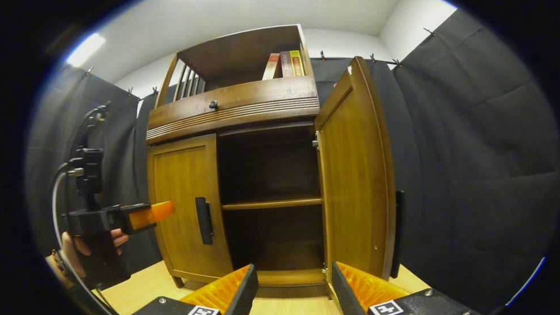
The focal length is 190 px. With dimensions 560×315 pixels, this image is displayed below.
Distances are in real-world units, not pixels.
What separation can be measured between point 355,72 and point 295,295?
721mm

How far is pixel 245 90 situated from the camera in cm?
51.3

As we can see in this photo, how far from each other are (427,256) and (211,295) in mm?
1262

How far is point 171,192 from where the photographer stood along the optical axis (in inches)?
19.24

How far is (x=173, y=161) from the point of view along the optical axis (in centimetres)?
50.6

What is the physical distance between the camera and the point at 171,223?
0.474m

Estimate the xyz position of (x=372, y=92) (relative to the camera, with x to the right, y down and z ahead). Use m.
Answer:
(0.093, -0.078, 0.160)

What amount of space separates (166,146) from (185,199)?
0.210 meters

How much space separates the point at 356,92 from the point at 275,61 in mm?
650

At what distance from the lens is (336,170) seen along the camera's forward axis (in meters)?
0.326

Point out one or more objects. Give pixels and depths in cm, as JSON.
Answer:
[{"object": "wooden shelf", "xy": [270, 203], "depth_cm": 45.0}]

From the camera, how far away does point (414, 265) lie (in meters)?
0.740

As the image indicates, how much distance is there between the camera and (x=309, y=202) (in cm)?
43.7

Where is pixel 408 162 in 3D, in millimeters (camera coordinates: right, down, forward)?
(748, 10, 880)

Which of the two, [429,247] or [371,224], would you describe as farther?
[429,247]

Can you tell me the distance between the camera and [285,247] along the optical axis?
73.6 centimetres

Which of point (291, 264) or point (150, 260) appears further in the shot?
point (150, 260)
